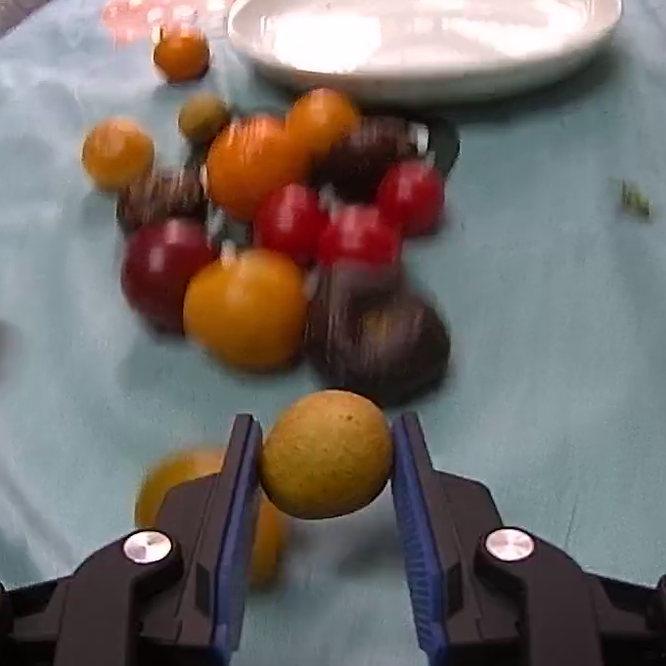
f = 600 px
- open gripper how much for the small yellow fruit @ <330, 447>? Answer in millimetres. Leave out the unit.
= 24
- In this image, which is closer: the white plate @ <395, 23> or the small yellow fruit @ <330, 447>?
= small yellow fruit
